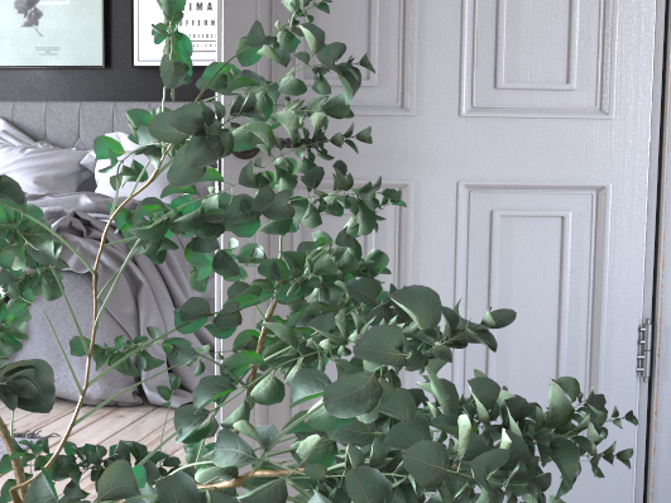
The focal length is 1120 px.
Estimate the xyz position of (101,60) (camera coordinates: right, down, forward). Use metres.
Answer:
(-1.51, -1.23, 7.23)

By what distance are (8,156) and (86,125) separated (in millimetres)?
597

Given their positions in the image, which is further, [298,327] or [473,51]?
[473,51]

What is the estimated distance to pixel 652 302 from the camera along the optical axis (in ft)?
9.81

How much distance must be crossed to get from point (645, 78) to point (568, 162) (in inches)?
10.9

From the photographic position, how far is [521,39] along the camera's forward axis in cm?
275

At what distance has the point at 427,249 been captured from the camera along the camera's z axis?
2.76 metres

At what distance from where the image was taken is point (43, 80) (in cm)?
737

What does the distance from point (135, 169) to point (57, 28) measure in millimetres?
6567

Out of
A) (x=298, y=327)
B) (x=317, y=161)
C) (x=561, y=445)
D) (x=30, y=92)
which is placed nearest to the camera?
(x=561, y=445)

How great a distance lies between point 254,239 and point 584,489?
105 cm

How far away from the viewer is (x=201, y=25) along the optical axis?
7.09m

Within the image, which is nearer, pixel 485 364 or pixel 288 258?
pixel 288 258

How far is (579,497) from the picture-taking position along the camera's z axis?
2.84 meters

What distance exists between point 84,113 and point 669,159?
504 centimetres

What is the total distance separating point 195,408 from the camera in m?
0.81

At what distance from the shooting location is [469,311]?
280 centimetres

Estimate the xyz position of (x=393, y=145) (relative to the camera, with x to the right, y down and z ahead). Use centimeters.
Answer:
(14, -26, 273)

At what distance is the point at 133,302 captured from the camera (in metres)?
4.53

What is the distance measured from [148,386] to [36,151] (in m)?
2.96

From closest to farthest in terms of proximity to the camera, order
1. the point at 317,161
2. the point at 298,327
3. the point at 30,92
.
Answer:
the point at 298,327
the point at 317,161
the point at 30,92

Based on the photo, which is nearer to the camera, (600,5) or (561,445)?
(561,445)

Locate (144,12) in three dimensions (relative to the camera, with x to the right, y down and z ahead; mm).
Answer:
(-1215, -1523, 7158)
